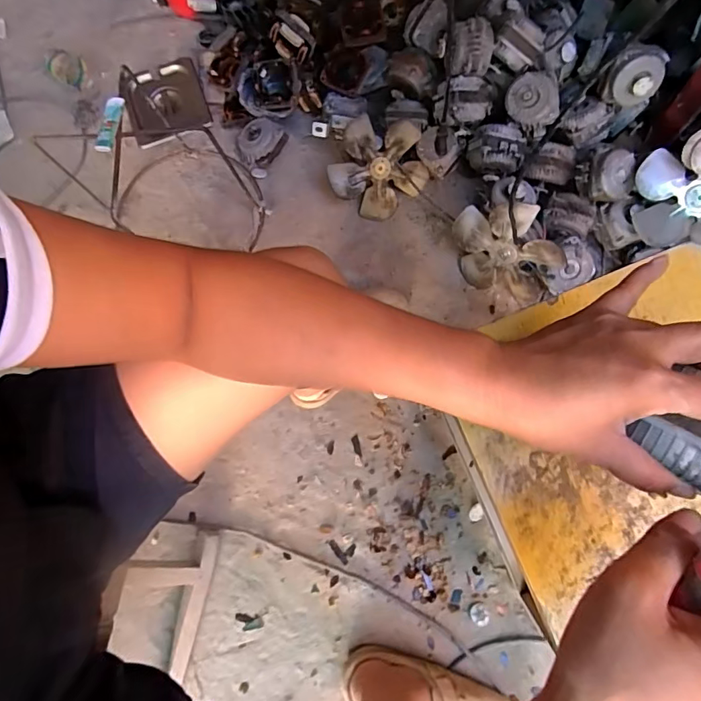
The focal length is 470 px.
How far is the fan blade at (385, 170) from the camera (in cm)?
85.8
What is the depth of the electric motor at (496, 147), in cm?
81.6
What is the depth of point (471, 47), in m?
0.727
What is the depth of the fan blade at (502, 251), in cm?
77.3
